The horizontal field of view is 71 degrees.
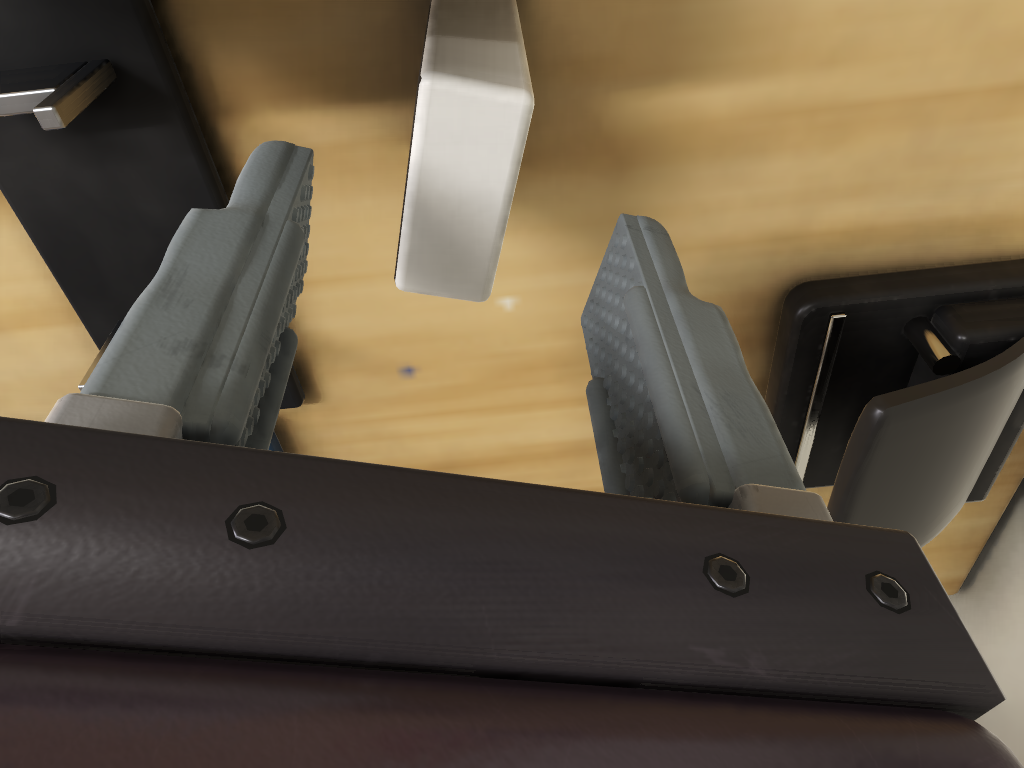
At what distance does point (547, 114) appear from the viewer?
0.238 metres

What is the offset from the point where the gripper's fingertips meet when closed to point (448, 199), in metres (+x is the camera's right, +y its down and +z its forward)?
(-0.004, -0.012, 0.014)

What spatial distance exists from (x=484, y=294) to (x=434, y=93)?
2.02 inches

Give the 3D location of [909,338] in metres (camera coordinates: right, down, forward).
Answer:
(0.156, -0.018, 0.281)

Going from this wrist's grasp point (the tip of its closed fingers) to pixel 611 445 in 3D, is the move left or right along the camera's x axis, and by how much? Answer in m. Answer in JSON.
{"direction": "right", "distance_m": 0.029}

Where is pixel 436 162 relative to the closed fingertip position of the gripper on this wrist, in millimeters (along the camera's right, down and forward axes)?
(-6, -19, 8)

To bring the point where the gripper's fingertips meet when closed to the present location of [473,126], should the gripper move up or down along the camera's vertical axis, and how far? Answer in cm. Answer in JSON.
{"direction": "up", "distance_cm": 2.5}

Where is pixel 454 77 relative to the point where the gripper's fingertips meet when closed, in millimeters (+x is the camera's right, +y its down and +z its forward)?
(-1, -33, -2)

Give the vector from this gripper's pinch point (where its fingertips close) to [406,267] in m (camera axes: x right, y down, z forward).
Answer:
(-0.015, 0.001, 0.026)

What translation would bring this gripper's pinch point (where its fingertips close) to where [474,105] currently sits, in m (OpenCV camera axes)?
(0.003, -0.028, 0.000)

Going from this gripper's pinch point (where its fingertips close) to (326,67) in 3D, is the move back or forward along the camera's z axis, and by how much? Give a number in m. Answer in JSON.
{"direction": "forward", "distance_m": 0.075}

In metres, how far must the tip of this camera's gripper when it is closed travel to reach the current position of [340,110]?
0.112

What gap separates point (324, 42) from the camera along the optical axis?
0.722ft

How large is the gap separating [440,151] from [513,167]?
1.7 cm

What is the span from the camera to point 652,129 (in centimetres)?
24.3

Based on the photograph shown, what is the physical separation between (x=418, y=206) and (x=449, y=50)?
0.114 ft

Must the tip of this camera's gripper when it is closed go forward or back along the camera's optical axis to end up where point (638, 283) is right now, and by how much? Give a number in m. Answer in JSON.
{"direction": "back", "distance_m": 0.022}

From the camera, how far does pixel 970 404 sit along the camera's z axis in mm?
247

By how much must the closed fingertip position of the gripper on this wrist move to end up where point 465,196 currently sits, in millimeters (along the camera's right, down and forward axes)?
(0, -13, 14)

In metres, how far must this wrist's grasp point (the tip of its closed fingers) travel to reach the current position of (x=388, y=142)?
0.109
